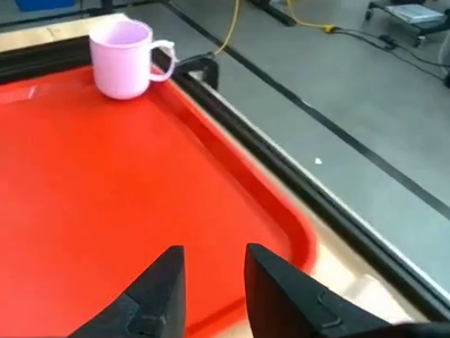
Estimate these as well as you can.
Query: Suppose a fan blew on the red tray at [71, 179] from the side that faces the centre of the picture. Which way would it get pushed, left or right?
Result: left
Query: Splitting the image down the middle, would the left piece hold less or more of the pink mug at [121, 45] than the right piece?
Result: more
